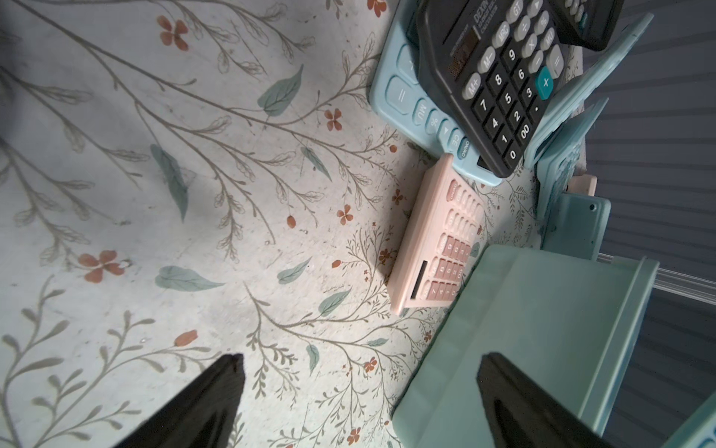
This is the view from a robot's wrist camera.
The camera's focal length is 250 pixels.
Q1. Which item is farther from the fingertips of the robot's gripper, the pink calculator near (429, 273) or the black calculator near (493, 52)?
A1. the black calculator

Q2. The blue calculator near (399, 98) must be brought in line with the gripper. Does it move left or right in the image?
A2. left

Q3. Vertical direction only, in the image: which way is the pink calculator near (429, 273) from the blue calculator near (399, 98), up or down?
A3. down

